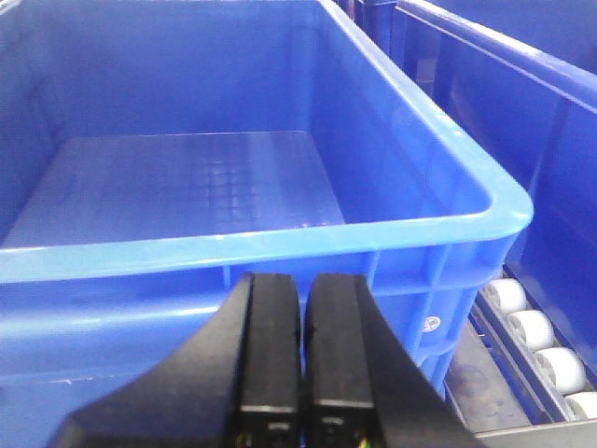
Work out how far the spot at pixel x=548, y=325 is from the empty blue crate at x=465, y=202. Answer in millimeters.

roughly 194 mm

Find the depth of the spot at pixel x=204, y=16. Answer in millimeters.

roughly 492 mm

does the camera sit more than 300 mm from the empty blue crate at x=465, y=202
Write 1 for yes and 0 for no.

0

does the spot at pixel x=269, y=70 sit further than 300 mm away from the lens
Write 1 for yes and 0 for no.

1

How far back from the lens is the spot at pixel x=138, y=205 in millimeters?

roughly 436 mm

Order the spot at pixel x=548, y=325 and the spot at pixel x=62, y=328 by distance to the camera: which is closest?

the spot at pixel x=62, y=328

Nearer to camera: the spot at pixel x=499, y=256, or the spot at pixel x=291, y=209?

the spot at pixel x=499, y=256

